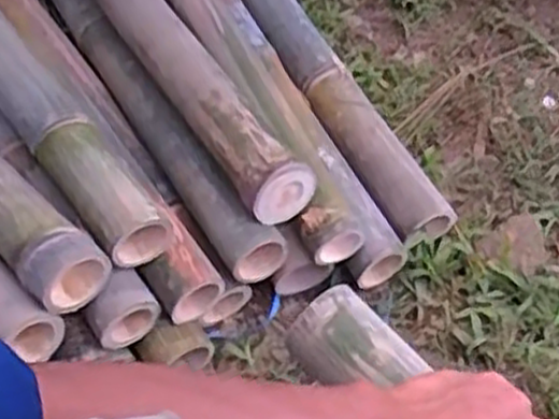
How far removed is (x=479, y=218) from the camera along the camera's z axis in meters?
0.914

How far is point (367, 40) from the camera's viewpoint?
1105mm

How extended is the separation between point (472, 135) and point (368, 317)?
50.0cm

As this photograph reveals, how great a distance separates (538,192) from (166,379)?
64.8 cm

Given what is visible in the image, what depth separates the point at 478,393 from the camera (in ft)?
1.676

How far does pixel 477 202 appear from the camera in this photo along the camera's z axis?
0.934m

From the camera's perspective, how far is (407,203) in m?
0.884

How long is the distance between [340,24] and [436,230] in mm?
365

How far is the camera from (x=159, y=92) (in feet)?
2.944

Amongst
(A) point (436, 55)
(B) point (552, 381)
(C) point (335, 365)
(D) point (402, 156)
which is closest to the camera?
(C) point (335, 365)

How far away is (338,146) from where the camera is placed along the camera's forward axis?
3.048ft

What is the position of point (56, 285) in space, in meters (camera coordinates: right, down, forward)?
(-0.185, 0.063, 0.717)

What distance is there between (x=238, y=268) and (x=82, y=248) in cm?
15.6

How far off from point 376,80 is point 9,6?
442 mm

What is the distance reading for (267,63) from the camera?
3.152 ft

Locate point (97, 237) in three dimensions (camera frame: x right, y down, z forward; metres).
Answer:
(-0.158, 0.025, 0.746)

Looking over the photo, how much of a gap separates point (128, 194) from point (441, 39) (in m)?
0.548

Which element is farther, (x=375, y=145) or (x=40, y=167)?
(x=375, y=145)

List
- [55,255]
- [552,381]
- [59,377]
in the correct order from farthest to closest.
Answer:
[552,381], [55,255], [59,377]

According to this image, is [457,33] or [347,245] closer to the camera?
[347,245]

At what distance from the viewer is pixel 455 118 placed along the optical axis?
3.340 ft

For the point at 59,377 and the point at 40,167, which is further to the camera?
the point at 40,167

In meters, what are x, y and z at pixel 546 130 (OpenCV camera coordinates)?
(0.324, -0.096, 1.008)
